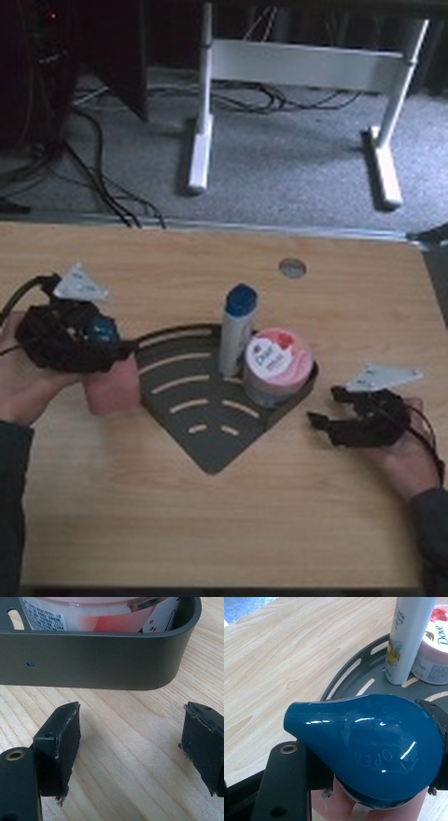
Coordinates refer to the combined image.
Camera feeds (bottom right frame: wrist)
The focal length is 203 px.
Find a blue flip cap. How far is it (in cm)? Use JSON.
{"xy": [369, 746], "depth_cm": 7.0}
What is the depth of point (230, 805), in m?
0.064
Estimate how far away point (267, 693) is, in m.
0.310
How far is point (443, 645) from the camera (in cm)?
25.6
